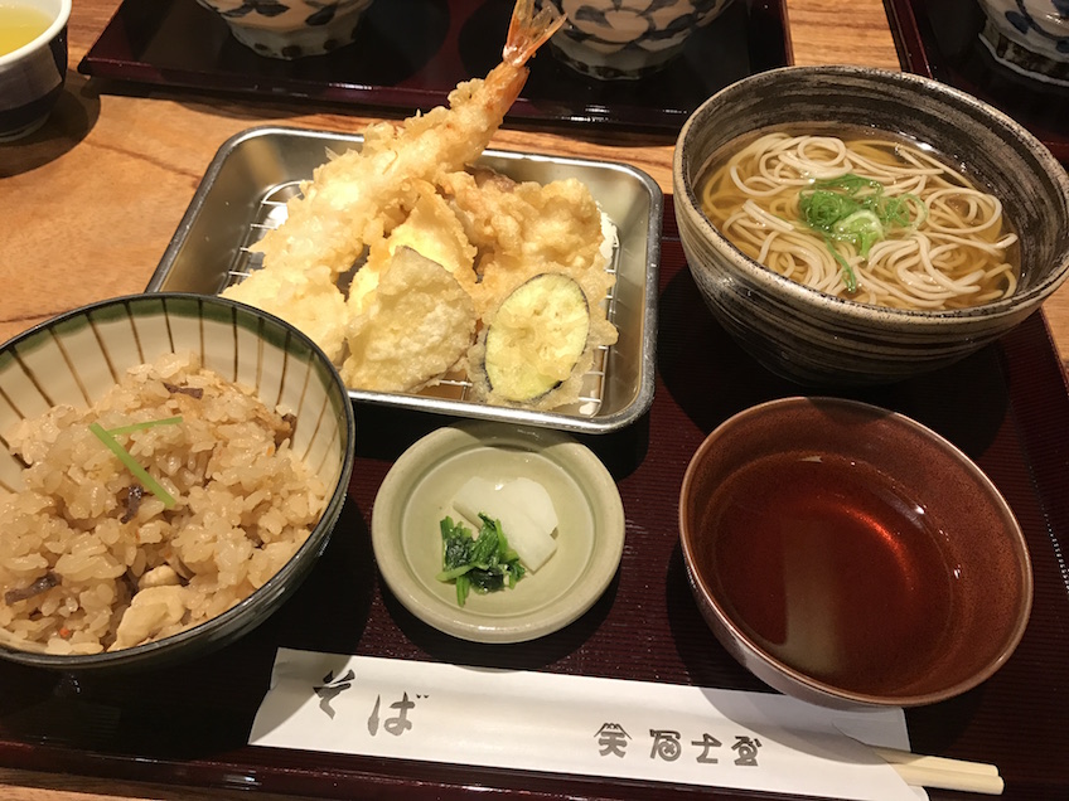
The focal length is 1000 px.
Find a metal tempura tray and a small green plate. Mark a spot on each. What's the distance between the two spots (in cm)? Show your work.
Metal tempura tray: pixel (295, 158), depth ≈ 44.7 cm
Small green plate: pixel (498, 462), depth ≈ 35.5 cm
Difference across the image ≈ 16.1 cm
Depth difference = 44.7 - 35.5 = 9.2 cm
Total distance = √(difference across the image² + depth difference²) = √(16.1² + 9.2²) = 18.5 cm
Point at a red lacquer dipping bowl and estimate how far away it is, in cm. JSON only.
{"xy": [851, 554], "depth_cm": 32.5}
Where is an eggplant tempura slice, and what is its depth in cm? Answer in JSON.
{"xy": [536, 338], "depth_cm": 37.7}
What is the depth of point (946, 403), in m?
0.386
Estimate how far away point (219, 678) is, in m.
0.311
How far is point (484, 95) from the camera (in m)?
0.410
